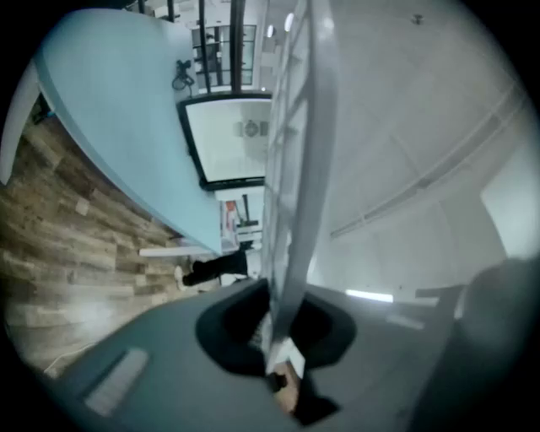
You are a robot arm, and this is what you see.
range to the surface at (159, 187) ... 27.6 cm.
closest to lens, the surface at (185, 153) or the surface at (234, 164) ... The surface at (185, 153).
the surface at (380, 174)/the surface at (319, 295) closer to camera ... The surface at (319, 295).
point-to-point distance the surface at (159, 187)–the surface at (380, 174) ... 310.8 cm.
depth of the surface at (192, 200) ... 50.3 cm.
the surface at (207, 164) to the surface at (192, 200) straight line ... 27.2 cm.
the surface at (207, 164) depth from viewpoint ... 65.1 cm.
